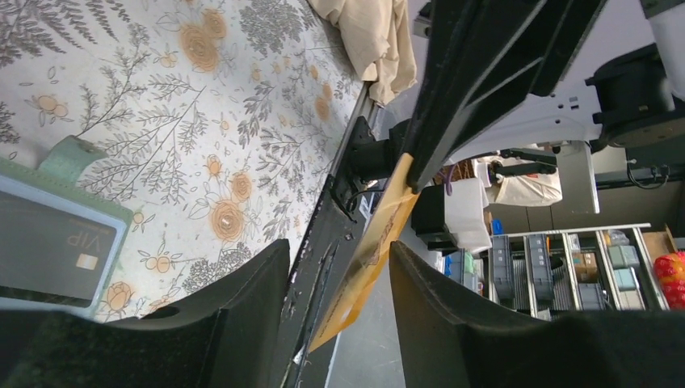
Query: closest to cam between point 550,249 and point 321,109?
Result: For point 550,249 versus point 321,109, closer to the camera is point 321,109.
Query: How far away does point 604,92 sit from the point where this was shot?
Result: The z-distance from the camera to point 604,92 is 39.5 cm.
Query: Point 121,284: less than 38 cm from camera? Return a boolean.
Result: True
